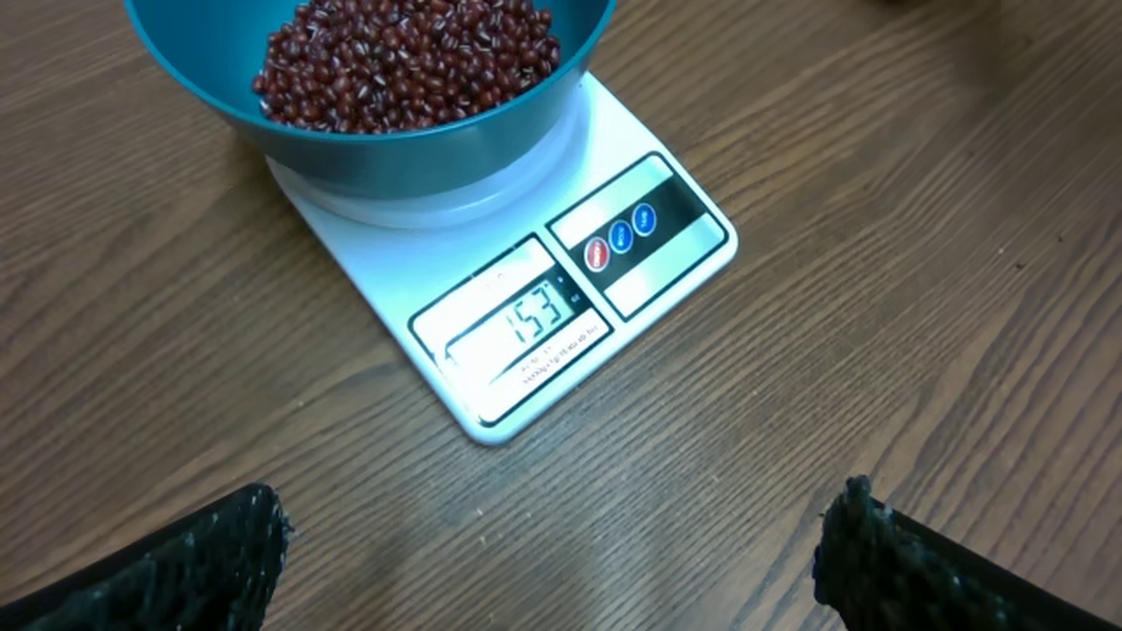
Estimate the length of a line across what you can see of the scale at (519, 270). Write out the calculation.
Physical size ≈ 14.9 cm
Edges: (377, 311), (630, 114)
Apparent size = √((630 − 377)² + (311 − 114)²) = 321 px
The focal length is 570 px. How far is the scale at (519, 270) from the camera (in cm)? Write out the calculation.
Depth = focal length × physical size ÷ apparent size = 570 × 14.9 ÷ 321 = 26.5 cm
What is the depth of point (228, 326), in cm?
24.6
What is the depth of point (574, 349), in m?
0.24
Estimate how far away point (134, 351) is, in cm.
24.0
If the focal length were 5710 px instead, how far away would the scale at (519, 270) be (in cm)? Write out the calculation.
Depth = focal length × physical size ÷ apparent size = 5710 × 14.9 ÷ 321 = 265.0 cm
